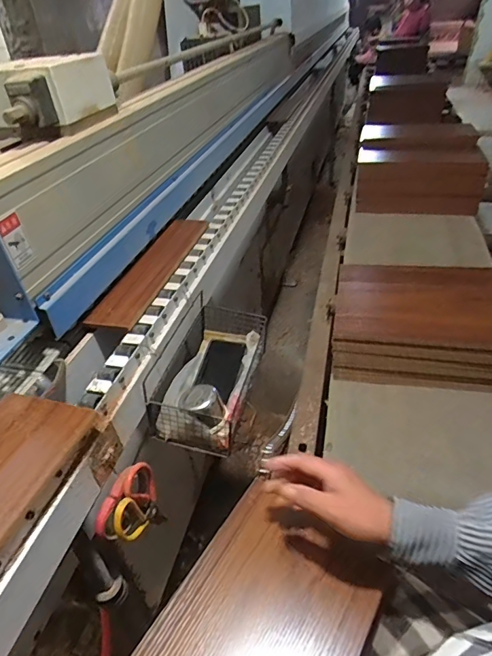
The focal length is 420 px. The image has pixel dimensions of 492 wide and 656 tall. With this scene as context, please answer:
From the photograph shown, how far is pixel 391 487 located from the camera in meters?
0.677

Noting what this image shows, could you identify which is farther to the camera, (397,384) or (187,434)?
(397,384)

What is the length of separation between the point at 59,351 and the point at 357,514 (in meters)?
0.462

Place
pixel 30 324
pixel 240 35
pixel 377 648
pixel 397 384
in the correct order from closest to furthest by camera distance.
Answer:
1. pixel 377 648
2. pixel 30 324
3. pixel 397 384
4. pixel 240 35

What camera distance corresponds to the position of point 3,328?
56.6 cm

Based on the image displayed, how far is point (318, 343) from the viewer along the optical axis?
1051 mm

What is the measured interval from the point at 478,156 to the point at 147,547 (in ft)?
5.770

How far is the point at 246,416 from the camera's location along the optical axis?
5.399ft

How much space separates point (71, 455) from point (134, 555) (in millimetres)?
792

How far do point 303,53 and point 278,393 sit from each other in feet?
6.324

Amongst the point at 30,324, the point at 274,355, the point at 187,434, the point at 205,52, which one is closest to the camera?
the point at 30,324

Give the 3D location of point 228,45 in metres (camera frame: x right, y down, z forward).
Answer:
(-0.058, -0.942, 1.439)

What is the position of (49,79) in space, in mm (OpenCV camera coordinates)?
(-273, -344, 594)

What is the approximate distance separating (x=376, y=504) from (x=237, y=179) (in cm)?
114.9

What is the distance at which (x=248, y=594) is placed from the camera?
465 mm

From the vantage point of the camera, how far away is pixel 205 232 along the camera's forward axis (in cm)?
92.4

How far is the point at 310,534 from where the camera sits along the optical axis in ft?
1.667

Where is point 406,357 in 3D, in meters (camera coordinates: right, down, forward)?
(0.304, 0.057, 0.805)

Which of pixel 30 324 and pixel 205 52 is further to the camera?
pixel 205 52

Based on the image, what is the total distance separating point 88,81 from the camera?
0.656 m

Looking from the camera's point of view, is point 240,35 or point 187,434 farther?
point 240,35

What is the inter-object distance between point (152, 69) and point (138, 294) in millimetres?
1329

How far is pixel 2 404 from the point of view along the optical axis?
1.707 feet
